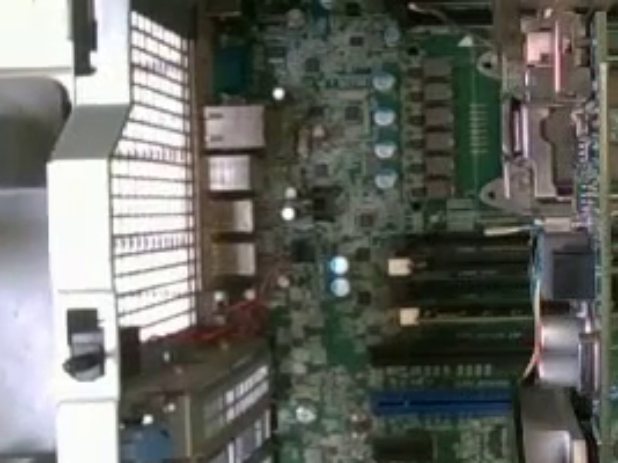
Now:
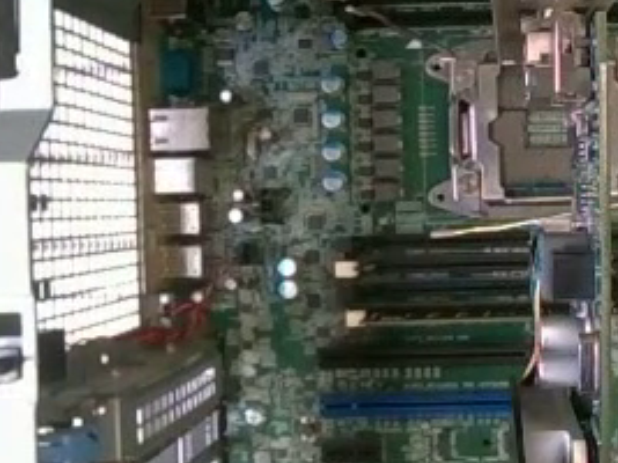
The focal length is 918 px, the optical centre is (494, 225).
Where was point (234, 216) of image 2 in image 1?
[287, 214]
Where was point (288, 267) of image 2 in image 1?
[340, 265]
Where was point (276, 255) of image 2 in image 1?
[327, 253]
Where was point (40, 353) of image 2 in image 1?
[121, 349]
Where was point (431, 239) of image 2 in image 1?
[482, 237]
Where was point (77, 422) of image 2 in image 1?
[148, 419]
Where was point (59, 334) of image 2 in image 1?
[135, 330]
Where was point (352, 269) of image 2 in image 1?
[405, 267]
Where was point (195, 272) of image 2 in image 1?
[247, 269]
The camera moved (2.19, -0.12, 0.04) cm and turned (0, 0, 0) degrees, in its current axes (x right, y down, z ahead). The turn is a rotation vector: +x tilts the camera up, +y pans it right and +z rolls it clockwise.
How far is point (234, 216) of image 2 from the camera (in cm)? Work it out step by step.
In image 1: (287, 214)
Lens distortion: small
Corrected for the turn = (287, 214) rotated by (0, 0, 0) degrees = (287, 214)
Parallax in x = 287 - 234 = 53 px
Pixels from centre = 287 - 494 = -207 px
Depth = (focal length × move right - pixels from centre × move ahead) / parallax = (918 × 2.19 - (-207) × 0.04) / 53 = (2010.42 - (-8.28)) / 53 = 2018.7 / 53 = 38.1 cm
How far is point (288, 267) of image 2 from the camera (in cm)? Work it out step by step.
In image 1: (340, 265)
Lens distortion: small
Corrected for the turn = (340, 265) rotated by (0, 0, 0) degrees = (340, 265)
Parallax in x = 340 - 288 = 52 px
Pixels from centre = 340 - 494 = -154 px
Depth = (focal length × move right - pixels from centre × move ahead) / parallax = (918 × 2.19 - (-154) × 0.04) / 52 = (2010.42 - (-6.16)) / 52 = 2016.58 / 52 = 38.8 cm
